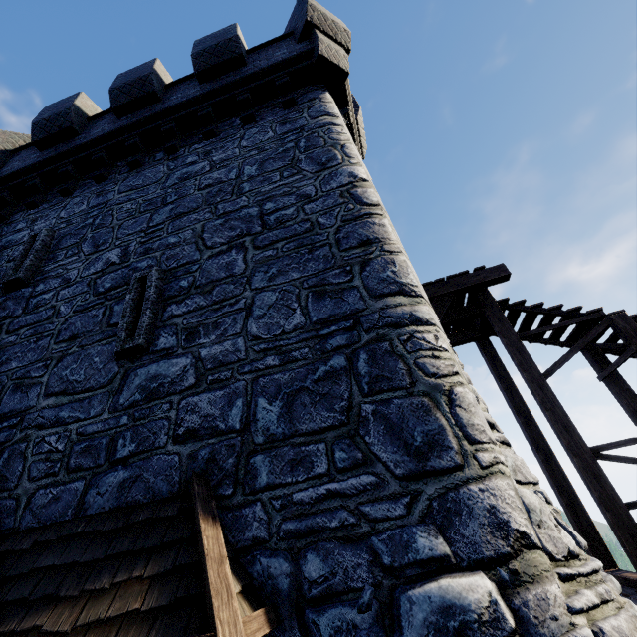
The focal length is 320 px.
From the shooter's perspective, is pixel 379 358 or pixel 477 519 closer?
pixel 477 519

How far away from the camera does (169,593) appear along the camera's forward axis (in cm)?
232

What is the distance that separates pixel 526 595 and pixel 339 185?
5199 mm

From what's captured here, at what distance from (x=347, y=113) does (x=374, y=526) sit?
29.0 feet

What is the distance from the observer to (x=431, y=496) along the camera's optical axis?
2619 millimetres

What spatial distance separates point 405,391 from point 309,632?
202 centimetres

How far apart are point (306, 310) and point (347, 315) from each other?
555mm

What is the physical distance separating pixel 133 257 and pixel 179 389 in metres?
3.16

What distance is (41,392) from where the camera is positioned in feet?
14.8

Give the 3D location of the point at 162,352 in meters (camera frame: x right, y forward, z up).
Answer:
(-2.10, 4.29, -0.46)

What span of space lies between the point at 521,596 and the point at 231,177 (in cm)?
700

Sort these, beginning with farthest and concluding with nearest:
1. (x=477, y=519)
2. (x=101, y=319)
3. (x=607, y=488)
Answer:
(x=607, y=488) → (x=101, y=319) → (x=477, y=519)

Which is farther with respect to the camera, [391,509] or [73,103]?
[73,103]

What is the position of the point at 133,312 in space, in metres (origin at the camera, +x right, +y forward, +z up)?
(-2.78, 4.80, 0.10)

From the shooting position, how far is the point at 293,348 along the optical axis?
148 inches

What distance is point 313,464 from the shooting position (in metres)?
3.00

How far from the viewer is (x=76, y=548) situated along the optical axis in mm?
2973

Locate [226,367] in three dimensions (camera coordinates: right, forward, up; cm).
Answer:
(-112, 388, -60)

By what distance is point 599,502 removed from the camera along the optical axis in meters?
5.60

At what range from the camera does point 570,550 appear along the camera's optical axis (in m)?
2.52

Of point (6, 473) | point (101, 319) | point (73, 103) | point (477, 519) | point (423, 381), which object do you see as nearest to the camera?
point (477, 519)

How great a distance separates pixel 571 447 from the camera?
20.1 ft
